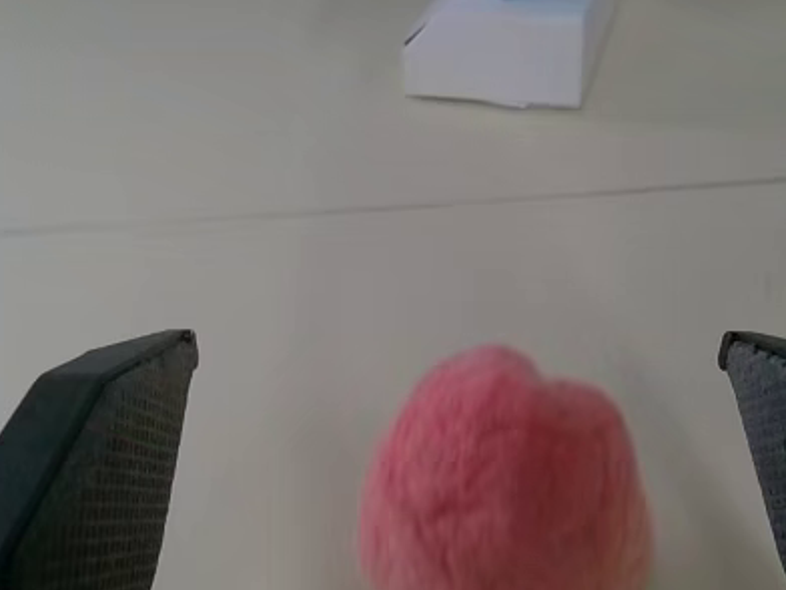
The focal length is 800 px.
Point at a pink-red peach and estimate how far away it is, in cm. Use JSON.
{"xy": [506, 512], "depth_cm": 13.4}
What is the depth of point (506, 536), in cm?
13.3
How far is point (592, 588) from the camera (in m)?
0.137
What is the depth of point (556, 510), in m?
0.134
